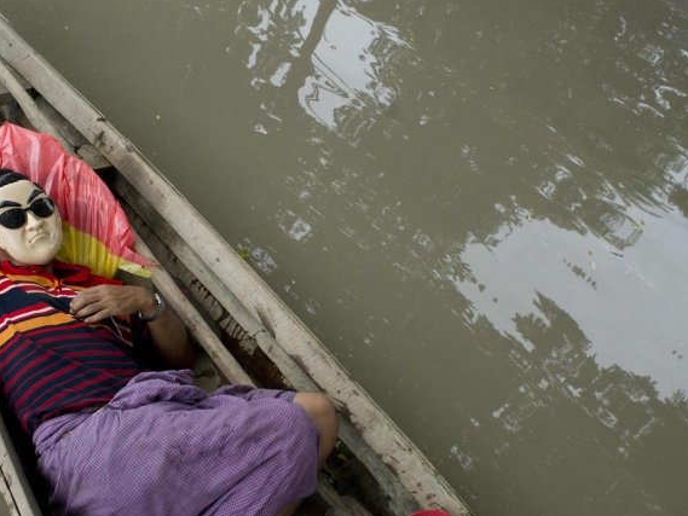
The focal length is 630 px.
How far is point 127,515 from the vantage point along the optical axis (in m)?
1.63

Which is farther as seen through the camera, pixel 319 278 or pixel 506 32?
pixel 506 32

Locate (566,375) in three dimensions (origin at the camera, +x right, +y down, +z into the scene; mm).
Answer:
(1069, 578, 3188)

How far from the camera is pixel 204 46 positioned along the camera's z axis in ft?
14.6

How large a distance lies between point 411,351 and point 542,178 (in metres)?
1.69

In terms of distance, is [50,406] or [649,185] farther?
[649,185]

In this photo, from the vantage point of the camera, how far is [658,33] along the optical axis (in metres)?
5.70

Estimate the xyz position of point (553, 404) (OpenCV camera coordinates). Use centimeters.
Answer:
(97, 69, 306)

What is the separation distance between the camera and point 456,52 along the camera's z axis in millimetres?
4995

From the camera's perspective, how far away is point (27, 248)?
6.72 ft

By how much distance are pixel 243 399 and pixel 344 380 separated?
352mm

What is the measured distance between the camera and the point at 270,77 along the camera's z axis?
14.3ft

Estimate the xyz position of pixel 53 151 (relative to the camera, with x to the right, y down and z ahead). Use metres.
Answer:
(-1.19, -0.44, 2.47)

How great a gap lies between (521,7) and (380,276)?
3397 millimetres

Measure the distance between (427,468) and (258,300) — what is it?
2.74 ft

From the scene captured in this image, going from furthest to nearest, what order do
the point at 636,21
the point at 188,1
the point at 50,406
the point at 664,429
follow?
the point at 636,21
the point at 188,1
the point at 664,429
the point at 50,406

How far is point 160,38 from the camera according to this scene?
174 inches

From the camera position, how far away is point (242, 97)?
4.16m

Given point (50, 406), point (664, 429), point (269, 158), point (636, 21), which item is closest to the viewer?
point (50, 406)

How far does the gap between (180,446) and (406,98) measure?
3.33 metres

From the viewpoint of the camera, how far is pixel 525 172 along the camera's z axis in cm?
419

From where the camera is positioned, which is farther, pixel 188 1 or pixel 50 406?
pixel 188 1

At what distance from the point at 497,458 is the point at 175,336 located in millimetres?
1545
